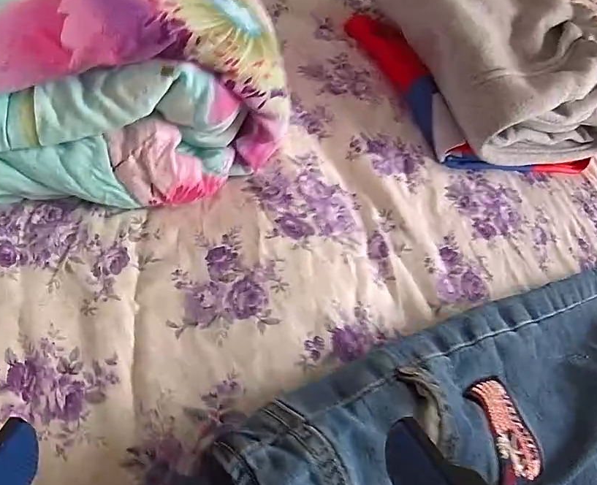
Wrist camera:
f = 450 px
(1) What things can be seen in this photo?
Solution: A flowered sheet, a colorful folded bundle, a folded grey cloth, a red and blue cloth, blue denim with a pink patch, and the gripper's tips.
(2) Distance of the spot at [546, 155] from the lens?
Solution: 35.7 cm
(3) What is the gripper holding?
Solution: Nothing, it looks empty
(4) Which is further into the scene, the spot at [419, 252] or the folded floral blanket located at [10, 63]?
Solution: The spot at [419, 252]
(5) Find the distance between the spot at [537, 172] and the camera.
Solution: 38.0 cm
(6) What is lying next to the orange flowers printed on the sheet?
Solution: The flowers printed on the sheet are purple, not orange.
